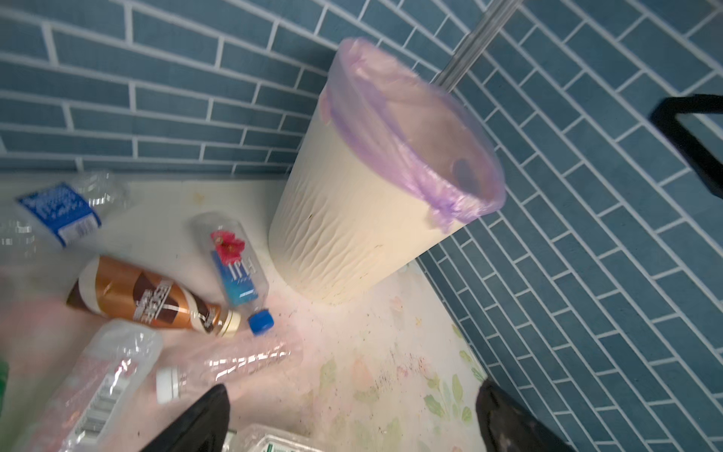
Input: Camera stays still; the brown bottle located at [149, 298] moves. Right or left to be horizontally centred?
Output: Right
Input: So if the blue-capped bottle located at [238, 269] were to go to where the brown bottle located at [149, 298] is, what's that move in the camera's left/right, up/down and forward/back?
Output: 7 cm to the left, 2 cm down, 7 cm back
